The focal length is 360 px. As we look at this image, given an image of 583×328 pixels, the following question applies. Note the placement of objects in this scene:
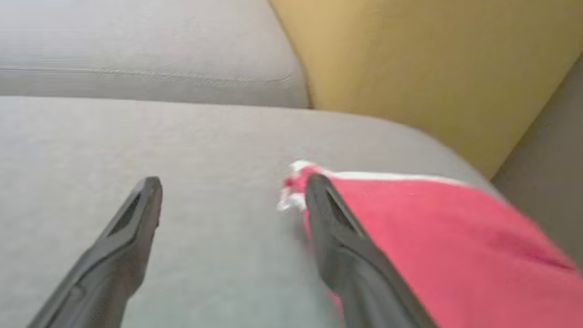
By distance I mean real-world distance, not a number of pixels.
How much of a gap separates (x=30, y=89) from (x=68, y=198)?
31.3 centimetres

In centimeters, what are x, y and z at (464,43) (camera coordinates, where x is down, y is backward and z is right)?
(-14.3, -45.7, 20.2)

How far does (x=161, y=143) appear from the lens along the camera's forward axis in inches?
10.51

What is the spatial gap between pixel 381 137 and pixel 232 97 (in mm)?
215

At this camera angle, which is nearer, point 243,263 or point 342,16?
point 243,263

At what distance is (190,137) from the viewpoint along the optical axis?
28.3 centimetres

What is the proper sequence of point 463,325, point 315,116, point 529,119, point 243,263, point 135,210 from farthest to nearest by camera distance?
point 529,119 > point 315,116 > point 243,263 > point 463,325 > point 135,210

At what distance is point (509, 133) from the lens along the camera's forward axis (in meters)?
0.576

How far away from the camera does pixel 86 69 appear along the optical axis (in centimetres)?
42.4

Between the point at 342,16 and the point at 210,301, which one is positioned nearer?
the point at 210,301

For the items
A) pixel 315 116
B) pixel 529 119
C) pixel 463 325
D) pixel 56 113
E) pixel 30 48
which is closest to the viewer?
pixel 463 325

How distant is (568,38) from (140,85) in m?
0.537

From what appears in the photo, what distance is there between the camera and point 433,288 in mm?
167

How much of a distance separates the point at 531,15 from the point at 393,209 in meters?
0.377

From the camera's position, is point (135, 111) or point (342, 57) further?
point (342, 57)

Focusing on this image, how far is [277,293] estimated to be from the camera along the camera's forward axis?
0.622ft

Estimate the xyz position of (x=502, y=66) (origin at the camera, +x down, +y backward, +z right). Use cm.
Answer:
(-12.3, -49.0, 26.0)

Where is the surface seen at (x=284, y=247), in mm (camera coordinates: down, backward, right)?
(50, -215, -4)

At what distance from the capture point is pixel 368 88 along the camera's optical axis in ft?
1.615

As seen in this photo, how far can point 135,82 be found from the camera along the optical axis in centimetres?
44.2

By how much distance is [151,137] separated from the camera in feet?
0.889

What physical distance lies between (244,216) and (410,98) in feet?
1.147

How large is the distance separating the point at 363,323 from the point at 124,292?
1.98 inches
